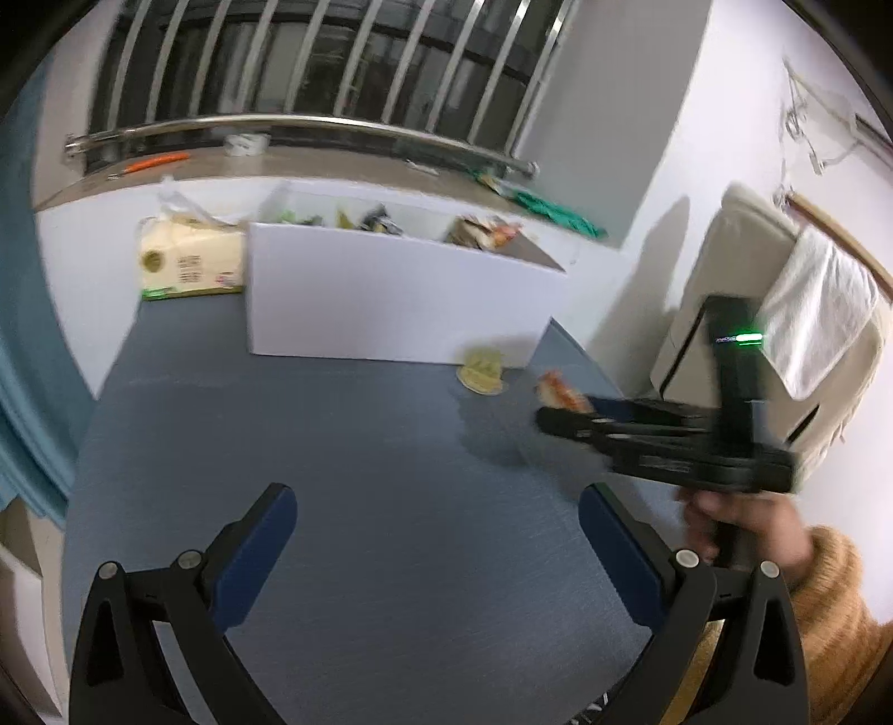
- The jelly cup less wide than 3 centimeters? Write 1 for yes and 0 for no.
- 0
- Find which of the jelly cup and the white box lies farther from the camera.
- The jelly cup.
- Which of the steel rail and the yellow tissue pack is at the front, depth-wise?
- The yellow tissue pack.
